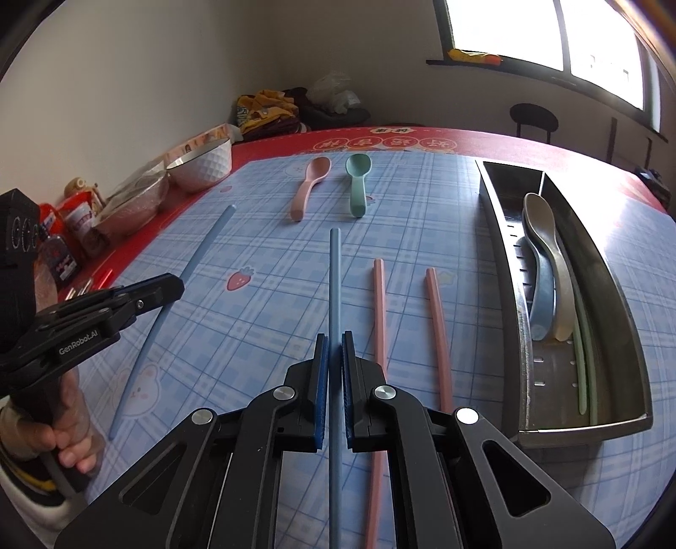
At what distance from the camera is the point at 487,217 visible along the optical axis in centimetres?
21.9

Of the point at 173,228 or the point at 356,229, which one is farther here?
the point at 173,228

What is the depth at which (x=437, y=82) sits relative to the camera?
87.8 cm

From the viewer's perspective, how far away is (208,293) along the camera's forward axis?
0.728 ft

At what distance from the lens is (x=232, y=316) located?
195 mm

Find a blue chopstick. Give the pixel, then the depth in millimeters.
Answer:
(334, 287), 140 millimeters

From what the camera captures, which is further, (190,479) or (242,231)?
(242,231)

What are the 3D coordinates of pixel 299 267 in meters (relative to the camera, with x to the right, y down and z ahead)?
(-0.029, -0.011, 0.223)

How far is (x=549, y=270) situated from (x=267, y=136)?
2.919ft

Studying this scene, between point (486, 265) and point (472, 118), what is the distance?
46.82 inches

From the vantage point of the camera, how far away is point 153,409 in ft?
0.464

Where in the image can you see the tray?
[625, 338]

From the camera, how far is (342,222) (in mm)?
260

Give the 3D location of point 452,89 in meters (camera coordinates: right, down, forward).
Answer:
(0.550, -0.882, 0.873)

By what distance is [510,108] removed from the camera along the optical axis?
0.802 metres

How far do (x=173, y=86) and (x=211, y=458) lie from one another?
41.67 inches

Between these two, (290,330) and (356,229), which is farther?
(356,229)

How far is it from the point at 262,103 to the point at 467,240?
1.053 meters

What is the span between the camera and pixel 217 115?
2.697 ft
